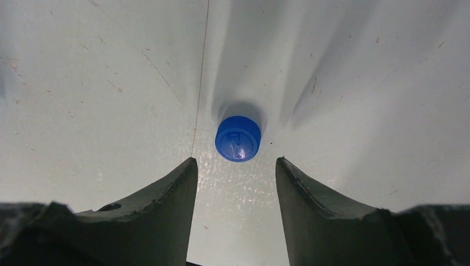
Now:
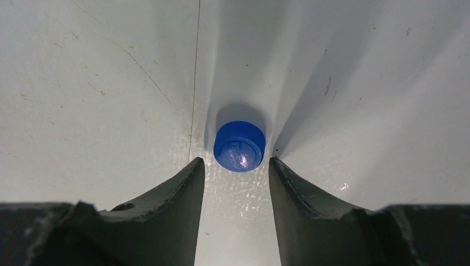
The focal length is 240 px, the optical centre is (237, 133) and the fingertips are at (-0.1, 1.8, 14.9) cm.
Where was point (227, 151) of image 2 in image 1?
[227, 142]
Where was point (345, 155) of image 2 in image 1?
[331, 148]
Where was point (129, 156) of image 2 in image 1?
[138, 149]
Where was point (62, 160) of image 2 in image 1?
[76, 153]
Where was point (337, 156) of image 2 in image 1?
[324, 150]
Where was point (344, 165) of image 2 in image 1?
[331, 158]
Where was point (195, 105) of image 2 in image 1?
[200, 101]
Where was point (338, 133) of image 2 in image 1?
[324, 128]
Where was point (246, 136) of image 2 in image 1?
[244, 128]
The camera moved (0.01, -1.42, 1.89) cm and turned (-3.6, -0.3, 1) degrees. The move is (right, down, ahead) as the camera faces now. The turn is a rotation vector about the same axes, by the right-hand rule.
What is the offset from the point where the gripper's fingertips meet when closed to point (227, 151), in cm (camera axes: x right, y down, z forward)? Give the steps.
Same point in image 1: (227, 142)
Lens distortion: small
With the camera's turn undone = (227, 142) rotated by (3.6, 0.3, -1) degrees = (228, 127)
Shift in y = 127 - 151 = -24 px
Pixels from centre = 127 - 133 = -6 px
Depth = (focal length * move down - pixels from centre * move ahead) / shift = (240 * (-1.42) - (-6) * 1.89) / (-24) = (-340.8 - (-11.34)) / (-24) = -329.46 / (-24) = 13.7 cm
Right of the camera = (x - centre x) * depth / focal length = (227 - 237) * 13.7 / 240 = -0.6 cm
Down from the camera = (y - centre y) * depth / focal length = (151 - 133) * 13.7 / 240 = 1.0 cm
Offset = (right, down, depth) - fingertips = (-0.6, 1.0, 13.7) - (-0.1, 1.8, 14.9) = (-0.5, -0.8, -1.2) cm
Between the fingers? maybe
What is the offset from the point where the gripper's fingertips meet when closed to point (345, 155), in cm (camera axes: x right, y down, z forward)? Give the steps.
Same point in image 1: (331, 148)
Lens distortion: small
With the camera's turn undone = (331, 148) rotated by (3.6, 0.3, -1) degrees = (332, 131)
Shift in y = 131 - 155 = -24 px
Pixels from centre = 131 - 133 = -2 px
Depth = (focal length * move down - pixels from centre * move ahead) / shift = (240 * (-1.42) - (-2) * 1.89) / (-24) = (-340.8 - (-3.78)) / (-24) = -337.02 / (-24) = 14.0 cm
Right of the camera = (x - centre x) * depth / focal length = (345 - 237) * 14.0 / 240 = 6.3 cm
Down from the camera = (y - centre y) * depth / focal length = (155 - 133) * 14.0 / 240 = 1.3 cm
Offset = (right, down, depth) - fingertips = (6.3, 1.3, 14.0) - (-0.1, 1.8, 14.9) = (6.4, -0.5, -0.9) cm
Between the fingers? no
